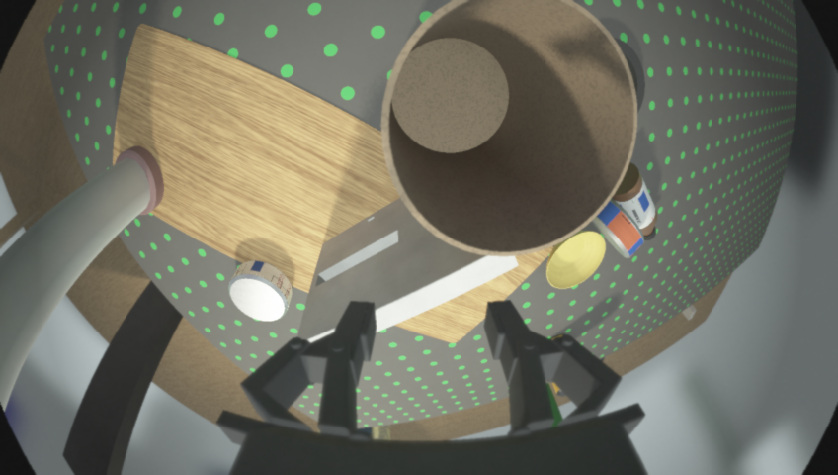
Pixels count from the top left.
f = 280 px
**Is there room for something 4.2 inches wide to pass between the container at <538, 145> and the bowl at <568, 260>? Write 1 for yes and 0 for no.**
1

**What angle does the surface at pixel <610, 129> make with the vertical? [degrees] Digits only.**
0

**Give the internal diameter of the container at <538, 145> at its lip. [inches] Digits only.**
4.7

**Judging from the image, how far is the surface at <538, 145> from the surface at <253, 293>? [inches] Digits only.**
13.7

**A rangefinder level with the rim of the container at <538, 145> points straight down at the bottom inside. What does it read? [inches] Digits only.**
6.4

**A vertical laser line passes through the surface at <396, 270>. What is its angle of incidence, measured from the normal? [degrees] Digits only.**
90

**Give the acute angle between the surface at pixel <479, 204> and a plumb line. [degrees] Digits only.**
1

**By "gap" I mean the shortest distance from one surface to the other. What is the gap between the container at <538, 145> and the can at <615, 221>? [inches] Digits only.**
5.8

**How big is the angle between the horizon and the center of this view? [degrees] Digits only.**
56

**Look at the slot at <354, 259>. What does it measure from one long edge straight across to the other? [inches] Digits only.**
0.7

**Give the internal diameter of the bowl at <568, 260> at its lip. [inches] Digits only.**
3.7

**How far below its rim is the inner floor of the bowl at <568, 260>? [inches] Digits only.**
1.0

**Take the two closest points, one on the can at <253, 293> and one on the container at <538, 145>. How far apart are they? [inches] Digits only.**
8.8

